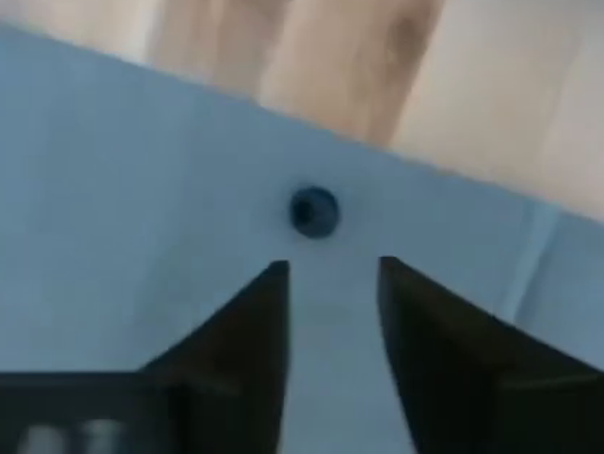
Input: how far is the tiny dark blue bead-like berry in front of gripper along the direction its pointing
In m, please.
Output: 0.039 m
